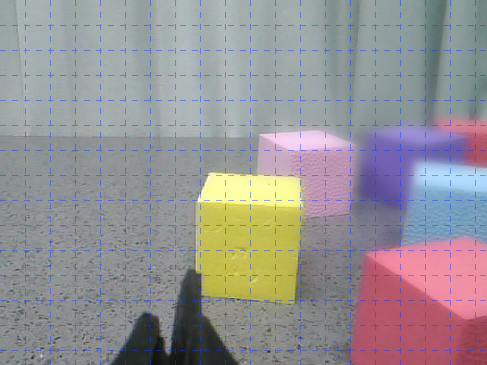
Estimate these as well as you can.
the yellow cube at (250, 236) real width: 60 mm.
